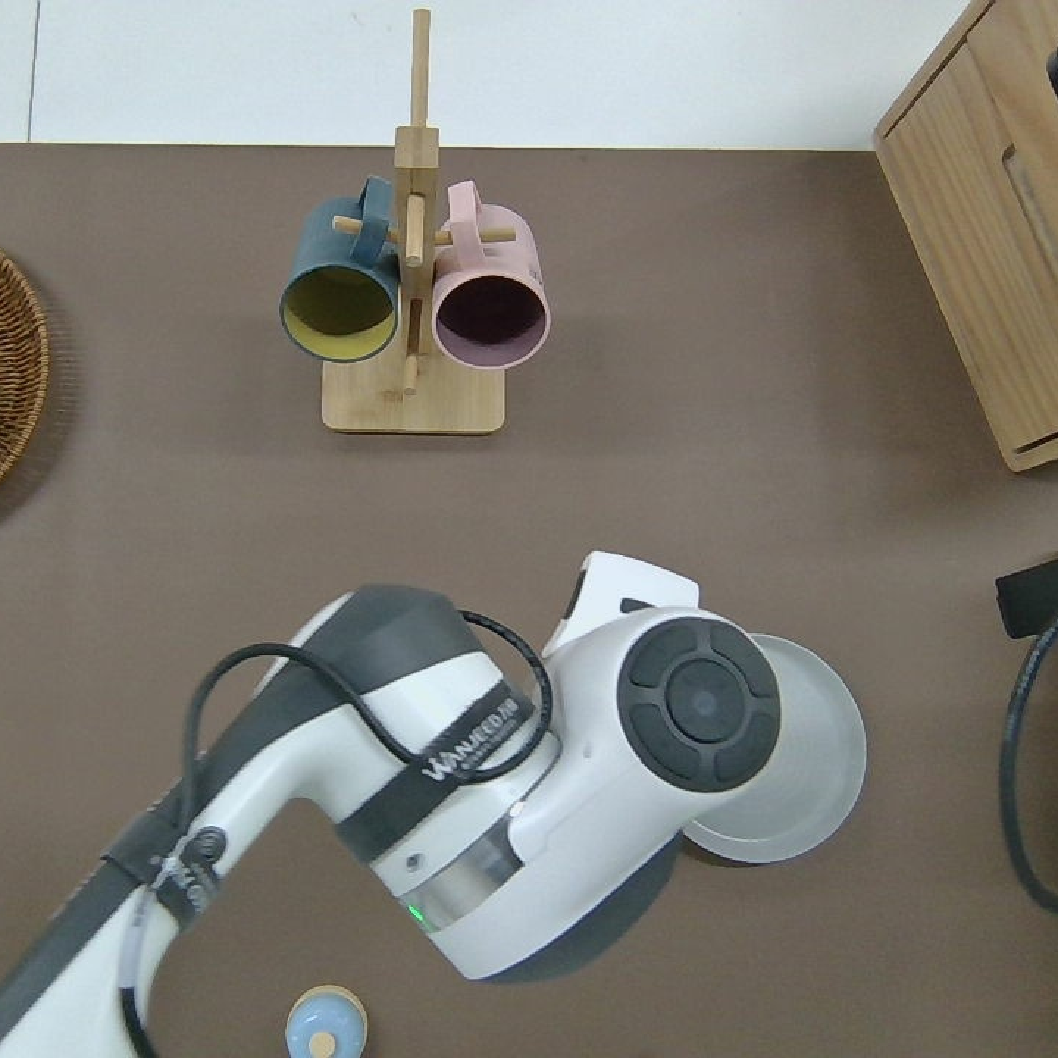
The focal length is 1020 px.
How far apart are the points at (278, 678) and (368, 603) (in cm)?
4.8
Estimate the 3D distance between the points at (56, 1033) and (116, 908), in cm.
4.2
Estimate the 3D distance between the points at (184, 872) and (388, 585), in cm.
14.3
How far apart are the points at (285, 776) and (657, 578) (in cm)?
24.5
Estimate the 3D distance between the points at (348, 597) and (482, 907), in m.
0.136
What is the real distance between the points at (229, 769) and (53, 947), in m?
0.084
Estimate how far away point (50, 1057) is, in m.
0.335
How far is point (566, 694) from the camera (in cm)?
43.7
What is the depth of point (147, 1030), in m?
0.355
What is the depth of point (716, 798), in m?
0.383
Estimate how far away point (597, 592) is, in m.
0.546
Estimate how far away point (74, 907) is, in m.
0.366
